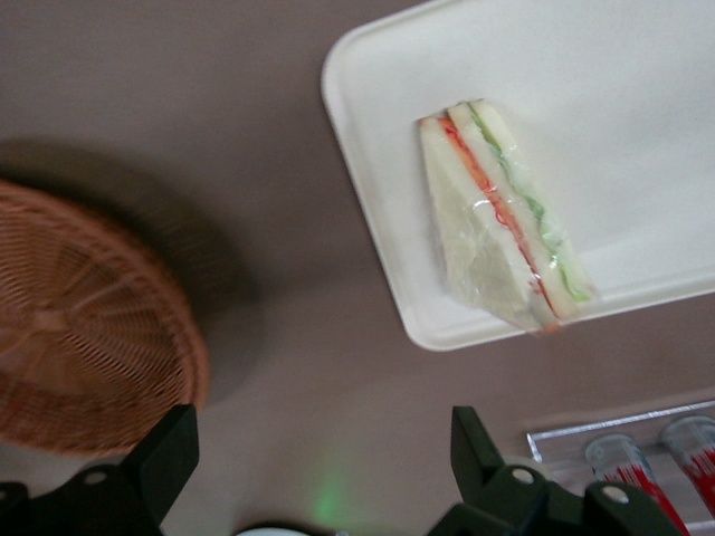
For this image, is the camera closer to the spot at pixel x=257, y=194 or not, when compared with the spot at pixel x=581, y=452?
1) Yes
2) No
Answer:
1) Yes
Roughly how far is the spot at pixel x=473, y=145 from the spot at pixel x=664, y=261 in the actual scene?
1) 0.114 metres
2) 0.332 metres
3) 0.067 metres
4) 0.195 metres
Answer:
4) 0.195 metres
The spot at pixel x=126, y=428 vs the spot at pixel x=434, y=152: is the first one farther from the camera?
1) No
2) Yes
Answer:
2) Yes
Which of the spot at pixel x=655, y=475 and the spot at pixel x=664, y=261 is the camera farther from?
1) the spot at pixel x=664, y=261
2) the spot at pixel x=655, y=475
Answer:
2) the spot at pixel x=655, y=475
